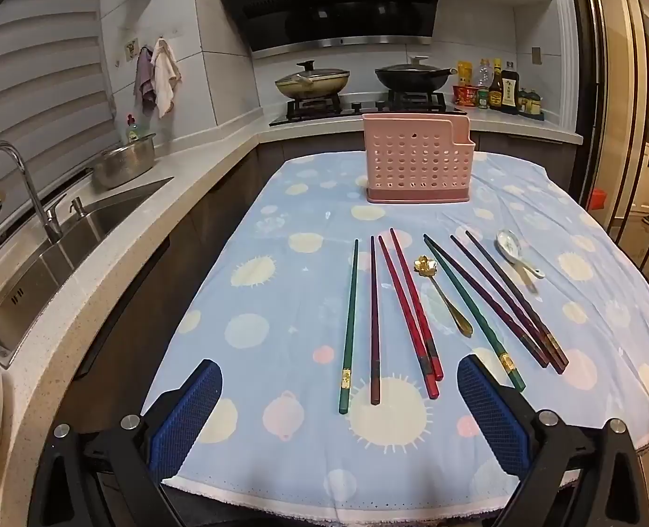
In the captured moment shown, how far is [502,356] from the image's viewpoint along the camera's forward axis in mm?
212

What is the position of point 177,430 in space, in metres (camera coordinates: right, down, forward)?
(-0.046, 0.050, 0.069)

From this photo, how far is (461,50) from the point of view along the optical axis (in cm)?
108.2

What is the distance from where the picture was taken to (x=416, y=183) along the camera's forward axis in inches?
17.63

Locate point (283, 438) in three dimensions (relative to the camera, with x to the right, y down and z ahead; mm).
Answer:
(-33, 133, 191)

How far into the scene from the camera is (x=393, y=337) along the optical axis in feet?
0.84

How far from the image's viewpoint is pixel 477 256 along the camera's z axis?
0.33 metres

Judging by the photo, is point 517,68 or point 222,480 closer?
point 222,480

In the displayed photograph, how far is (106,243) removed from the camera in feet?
1.26

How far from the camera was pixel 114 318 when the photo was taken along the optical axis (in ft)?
1.02

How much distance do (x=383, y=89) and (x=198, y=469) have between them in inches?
62.43

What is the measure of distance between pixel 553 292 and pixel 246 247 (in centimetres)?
41.8

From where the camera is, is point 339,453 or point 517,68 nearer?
point 339,453

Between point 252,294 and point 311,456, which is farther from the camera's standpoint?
point 252,294

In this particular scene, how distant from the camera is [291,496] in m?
0.15

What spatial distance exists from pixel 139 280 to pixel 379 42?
55.98 inches

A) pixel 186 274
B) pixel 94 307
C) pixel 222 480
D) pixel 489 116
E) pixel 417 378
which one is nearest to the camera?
pixel 222 480

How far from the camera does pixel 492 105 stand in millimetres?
1086

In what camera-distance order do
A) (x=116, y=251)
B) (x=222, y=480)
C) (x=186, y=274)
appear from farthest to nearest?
(x=186, y=274) > (x=116, y=251) > (x=222, y=480)

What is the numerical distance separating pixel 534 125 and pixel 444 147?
0.85 m

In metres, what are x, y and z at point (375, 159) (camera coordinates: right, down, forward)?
(0.079, -0.166, 0.436)

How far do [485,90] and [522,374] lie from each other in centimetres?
142.5

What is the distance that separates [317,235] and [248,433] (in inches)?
11.10
